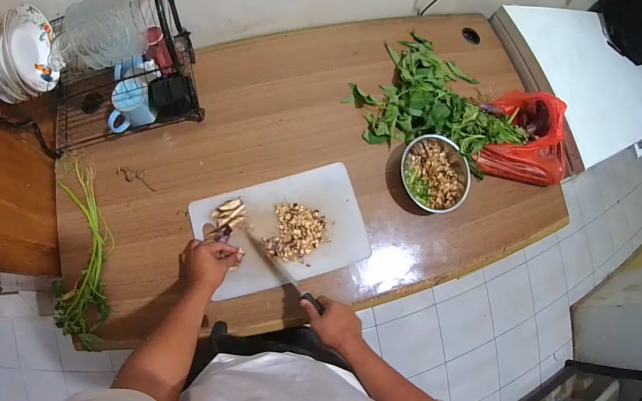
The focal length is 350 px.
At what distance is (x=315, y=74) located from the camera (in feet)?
2.771

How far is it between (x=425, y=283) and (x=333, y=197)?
11.95 inches

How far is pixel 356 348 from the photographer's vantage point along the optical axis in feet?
1.795

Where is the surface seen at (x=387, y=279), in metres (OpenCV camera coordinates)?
(0.155, 0.179, 0.771)

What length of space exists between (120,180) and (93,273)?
23.5cm

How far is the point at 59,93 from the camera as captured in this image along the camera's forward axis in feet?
2.439

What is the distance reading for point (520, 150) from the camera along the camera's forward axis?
78.0 centimetres

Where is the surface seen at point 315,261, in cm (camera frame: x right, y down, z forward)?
(-1.0, 13.3, 75.7)

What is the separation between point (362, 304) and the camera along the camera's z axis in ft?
2.463

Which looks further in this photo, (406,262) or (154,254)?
(406,262)

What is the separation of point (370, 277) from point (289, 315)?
0.640ft

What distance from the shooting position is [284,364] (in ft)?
1.569

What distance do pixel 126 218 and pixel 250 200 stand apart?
296mm

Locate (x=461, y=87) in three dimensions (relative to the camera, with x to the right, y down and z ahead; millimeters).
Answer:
(412, -301, 894)

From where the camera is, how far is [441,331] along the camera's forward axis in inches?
56.76

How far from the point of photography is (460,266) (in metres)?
0.801

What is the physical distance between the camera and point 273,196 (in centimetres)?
77.3

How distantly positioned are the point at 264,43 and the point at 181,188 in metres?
0.445

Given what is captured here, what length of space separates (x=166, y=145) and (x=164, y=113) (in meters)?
0.084
